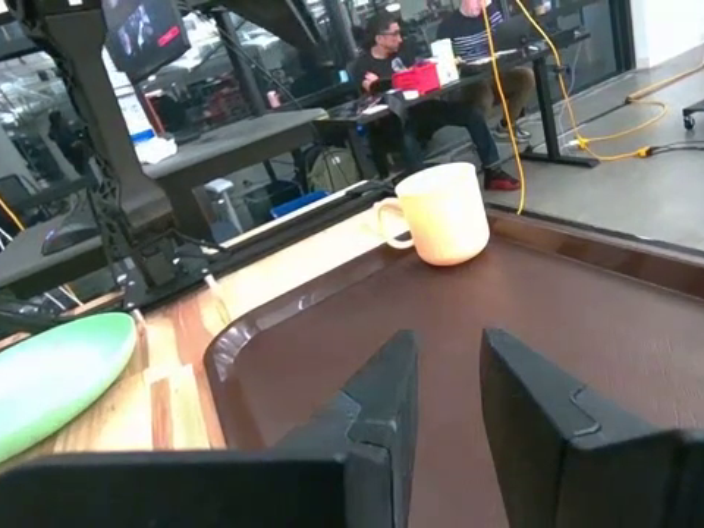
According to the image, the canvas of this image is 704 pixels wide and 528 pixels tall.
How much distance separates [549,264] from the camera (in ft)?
1.45

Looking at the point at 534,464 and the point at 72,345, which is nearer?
the point at 534,464

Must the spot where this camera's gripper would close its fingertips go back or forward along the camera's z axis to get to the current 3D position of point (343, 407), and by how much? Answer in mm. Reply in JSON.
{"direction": "back", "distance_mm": 39}

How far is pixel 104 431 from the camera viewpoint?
0.46 metres

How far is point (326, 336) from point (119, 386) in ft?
0.79

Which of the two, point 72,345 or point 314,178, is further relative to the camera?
point 314,178

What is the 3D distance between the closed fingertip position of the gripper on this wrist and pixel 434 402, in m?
0.24

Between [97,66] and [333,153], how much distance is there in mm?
2979

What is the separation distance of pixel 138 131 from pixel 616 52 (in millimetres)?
4891

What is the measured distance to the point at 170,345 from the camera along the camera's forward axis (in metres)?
0.59

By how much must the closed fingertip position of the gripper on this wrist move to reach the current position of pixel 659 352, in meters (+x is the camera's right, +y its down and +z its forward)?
(0.182, 0.040, 0.187)

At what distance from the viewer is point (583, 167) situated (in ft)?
9.78

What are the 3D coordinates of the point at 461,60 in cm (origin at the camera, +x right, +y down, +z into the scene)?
(64.6, -119.6, 273.8)

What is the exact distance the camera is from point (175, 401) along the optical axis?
0.47m

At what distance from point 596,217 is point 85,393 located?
243.4 centimetres

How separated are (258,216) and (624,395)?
3.38 meters

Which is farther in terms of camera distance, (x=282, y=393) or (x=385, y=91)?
(x=385, y=91)

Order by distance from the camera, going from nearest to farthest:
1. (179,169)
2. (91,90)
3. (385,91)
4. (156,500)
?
(156,500) → (91,90) → (179,169) → (385,91)

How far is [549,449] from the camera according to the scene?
2.43 inches

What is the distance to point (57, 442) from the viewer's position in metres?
0.48

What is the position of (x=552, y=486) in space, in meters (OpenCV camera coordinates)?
(0.027, 0.030, 0.061)

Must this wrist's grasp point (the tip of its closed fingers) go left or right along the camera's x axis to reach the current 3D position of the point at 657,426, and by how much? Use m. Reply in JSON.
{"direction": "right", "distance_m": 0.150}

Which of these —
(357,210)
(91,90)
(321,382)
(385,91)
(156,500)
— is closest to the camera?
(156,500)

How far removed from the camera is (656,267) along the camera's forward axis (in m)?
0.36

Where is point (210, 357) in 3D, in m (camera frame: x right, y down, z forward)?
(-0.137, 0.091, 0.479)

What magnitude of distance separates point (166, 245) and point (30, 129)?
342.6 cm

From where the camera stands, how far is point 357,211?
31.59 inches
